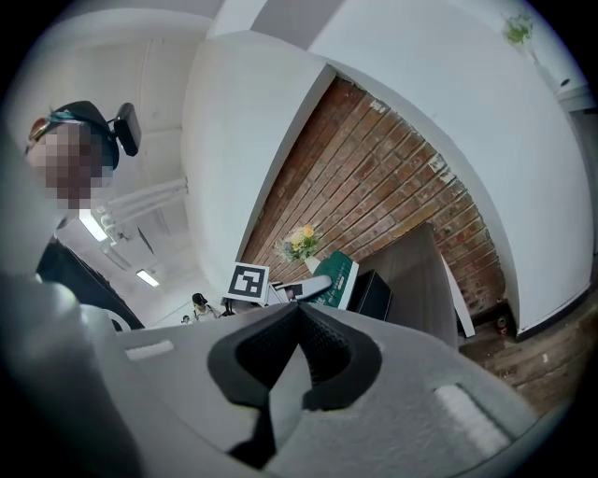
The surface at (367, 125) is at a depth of 43.2 cm.
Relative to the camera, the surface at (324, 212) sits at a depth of 72.0 cm.
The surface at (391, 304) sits 28.5 cm from the camera.
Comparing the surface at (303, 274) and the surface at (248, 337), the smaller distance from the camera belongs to the surface at (248, 337).
